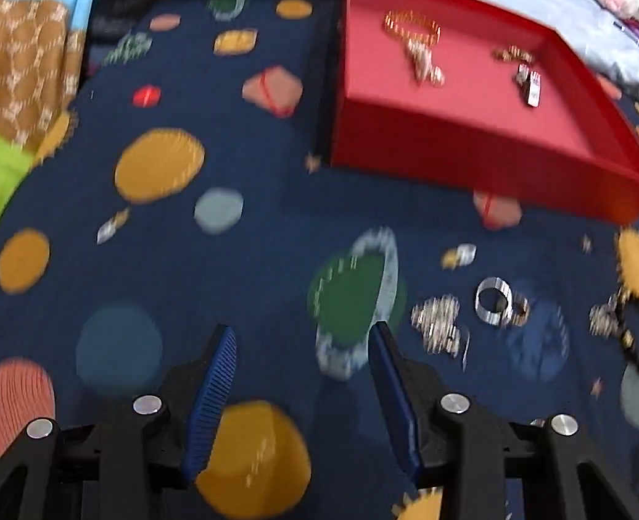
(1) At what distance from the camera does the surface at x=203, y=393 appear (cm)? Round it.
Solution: 8 centimeters.
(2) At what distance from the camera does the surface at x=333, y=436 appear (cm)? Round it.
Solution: 14 centimeters.
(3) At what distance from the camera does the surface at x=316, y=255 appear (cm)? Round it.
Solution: 18 centimeters.
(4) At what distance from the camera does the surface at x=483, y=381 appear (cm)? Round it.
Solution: 16 centimeters.
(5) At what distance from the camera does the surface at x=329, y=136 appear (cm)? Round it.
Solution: 22 centimeters.
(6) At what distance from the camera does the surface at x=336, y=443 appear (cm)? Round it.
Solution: 14 centimeters.
